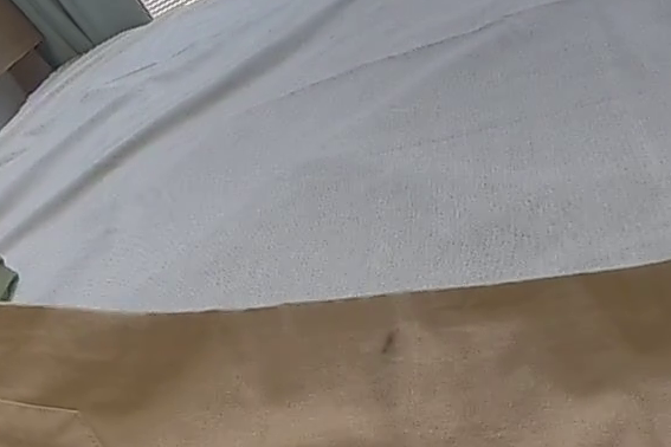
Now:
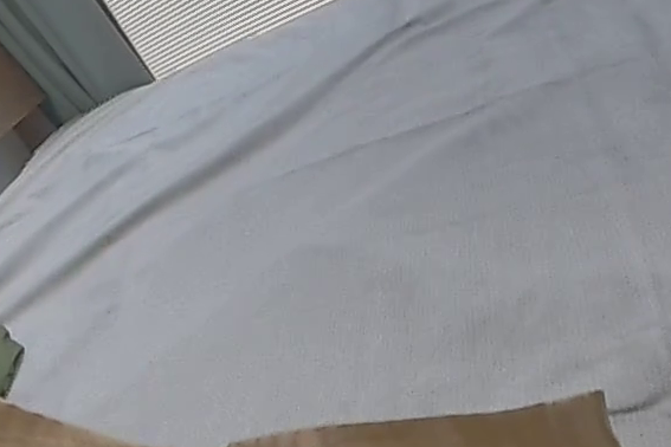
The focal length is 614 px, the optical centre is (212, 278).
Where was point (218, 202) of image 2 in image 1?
[218, 125]
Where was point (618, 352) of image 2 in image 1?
[637, 249]
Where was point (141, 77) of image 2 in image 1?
[139, 18]
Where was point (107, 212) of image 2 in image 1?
[104, 142]
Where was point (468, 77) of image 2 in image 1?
out of view
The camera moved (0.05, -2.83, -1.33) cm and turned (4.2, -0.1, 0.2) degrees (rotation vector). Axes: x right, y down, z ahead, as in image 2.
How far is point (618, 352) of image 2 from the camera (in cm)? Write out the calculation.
Same point in image 1: (637, 249)
Lens distortion: too large to triangulate
Depth ≈ 23.5 cm
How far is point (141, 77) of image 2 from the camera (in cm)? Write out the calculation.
Same point in image 1: (139, 18)
Lens distortion: too large to triangulate
Depth ≈ 135.3 cm
